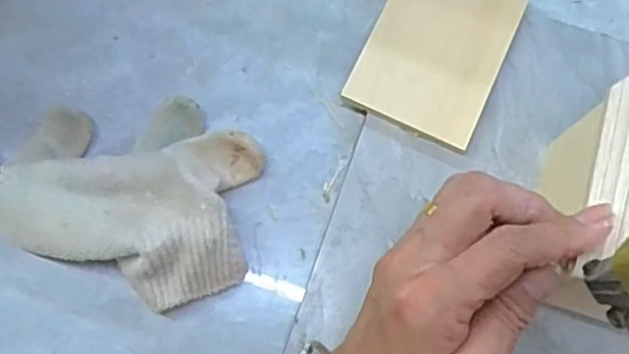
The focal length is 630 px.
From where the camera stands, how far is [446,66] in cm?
35.0

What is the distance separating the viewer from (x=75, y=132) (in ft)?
1.137

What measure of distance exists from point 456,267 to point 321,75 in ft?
0.527

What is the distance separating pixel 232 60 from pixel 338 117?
71mm

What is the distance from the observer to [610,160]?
26.7 centimetres

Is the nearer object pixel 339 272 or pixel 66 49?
pixel 339 272

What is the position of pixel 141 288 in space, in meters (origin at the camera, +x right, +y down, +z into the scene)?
(-0.086, 0.056, 0.320)

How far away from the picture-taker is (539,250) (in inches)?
9.63

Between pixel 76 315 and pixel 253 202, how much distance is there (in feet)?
0.354

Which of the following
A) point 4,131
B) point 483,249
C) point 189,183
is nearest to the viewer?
point 483,249

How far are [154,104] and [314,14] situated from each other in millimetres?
108

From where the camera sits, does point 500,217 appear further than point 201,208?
No

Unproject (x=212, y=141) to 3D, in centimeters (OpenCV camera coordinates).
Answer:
(-5.6, -1.9, 34.7)

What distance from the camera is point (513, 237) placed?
0.246 metres

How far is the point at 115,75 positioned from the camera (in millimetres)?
364

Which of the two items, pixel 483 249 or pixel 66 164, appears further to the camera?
pixel 66 164

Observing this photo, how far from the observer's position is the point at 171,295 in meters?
0.322

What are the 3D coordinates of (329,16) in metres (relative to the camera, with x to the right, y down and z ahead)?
(0.009, -0.096, 0.375)

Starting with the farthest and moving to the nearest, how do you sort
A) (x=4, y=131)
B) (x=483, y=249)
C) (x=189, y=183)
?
1. (x=4, y=131)
2. (x=189, y=183)
3. (x=483, y=249)

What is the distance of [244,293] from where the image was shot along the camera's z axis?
0.335 meters

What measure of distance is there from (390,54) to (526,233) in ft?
0.469

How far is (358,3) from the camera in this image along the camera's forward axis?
1.245ft
